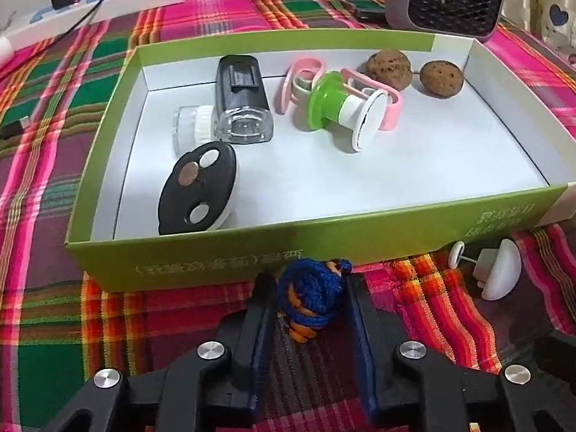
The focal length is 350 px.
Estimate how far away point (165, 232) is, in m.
0.13
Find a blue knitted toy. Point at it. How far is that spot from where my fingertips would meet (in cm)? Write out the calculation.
Where the fingertips would meet: at (309, 286), depth ≈ 13.1 cm
Blue knitted toy: at (311, 286), depth ≈ 10.7 cm
Forward = object depth - fingertip depth = 10.7 - 13.1 = -2.4 cm
Right of the fingertips ≈ 0.1 cm
Down from the fingertips ≈ -0.6 cm
Straight-line distance = √(forward² + right² + down²) = √((-2.4)² + 0.1² + (-0.6)²) = 2.5 cm
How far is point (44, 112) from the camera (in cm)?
19.4
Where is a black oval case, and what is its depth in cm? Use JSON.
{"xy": [202, 180], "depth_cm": 13.1}
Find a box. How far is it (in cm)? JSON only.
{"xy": [483, 162], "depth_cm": 18.1}
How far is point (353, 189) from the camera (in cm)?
16.2
